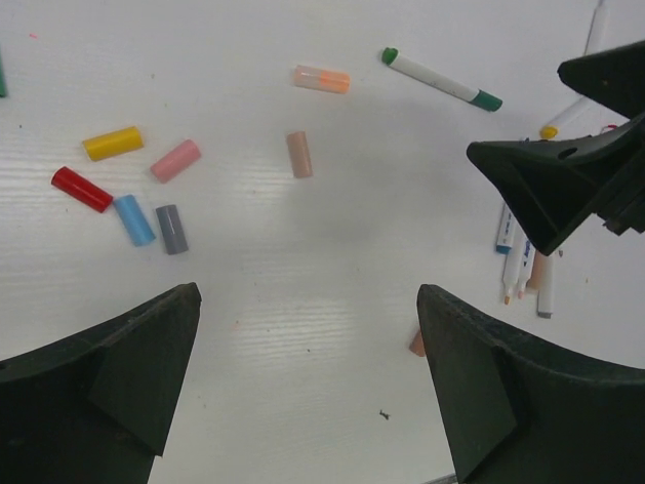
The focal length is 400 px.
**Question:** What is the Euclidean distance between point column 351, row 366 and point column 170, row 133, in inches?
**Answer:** ~8.4 in.

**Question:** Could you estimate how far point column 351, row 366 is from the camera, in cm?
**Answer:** ~31.3 cm.

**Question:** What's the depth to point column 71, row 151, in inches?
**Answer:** ~9.1 in.

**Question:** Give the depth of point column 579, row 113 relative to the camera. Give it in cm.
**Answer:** ~40.7 cm.

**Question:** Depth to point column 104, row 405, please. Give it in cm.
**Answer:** ~8.5 cm.

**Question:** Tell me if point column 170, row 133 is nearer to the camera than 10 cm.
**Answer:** No.

